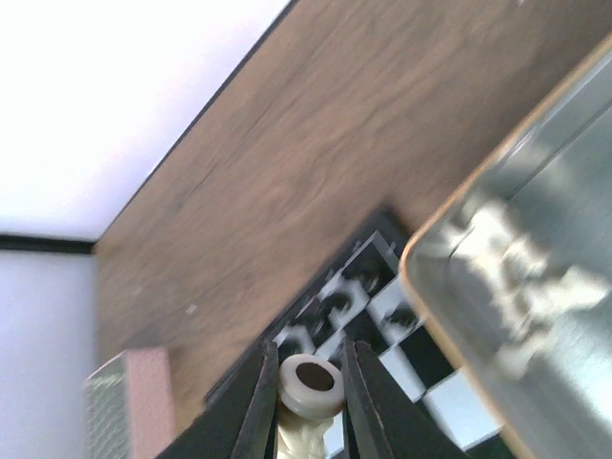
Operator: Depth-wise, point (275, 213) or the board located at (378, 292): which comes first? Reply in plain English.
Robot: Of point (275, 213) and the board located at (378, 292), the shallower in depth is the board located at (378, 292).
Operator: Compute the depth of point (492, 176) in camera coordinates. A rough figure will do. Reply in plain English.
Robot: Relative to the camera, point (492, 176) sits at a depth of 17 centimeters.
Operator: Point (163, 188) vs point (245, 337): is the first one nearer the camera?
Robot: no
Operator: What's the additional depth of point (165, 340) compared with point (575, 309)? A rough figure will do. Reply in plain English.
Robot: Depth-wise, point (165, 340) exceeds point (575, 309) by 32 centimeters.
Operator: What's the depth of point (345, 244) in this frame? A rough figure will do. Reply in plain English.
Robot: Seen from the camera, point (345, 244) lies at a depth of 27 centimeters.
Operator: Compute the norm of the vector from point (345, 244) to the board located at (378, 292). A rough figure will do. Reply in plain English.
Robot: Point (345, 244) and the board located at (378, 292) are 4 centimeters apart.
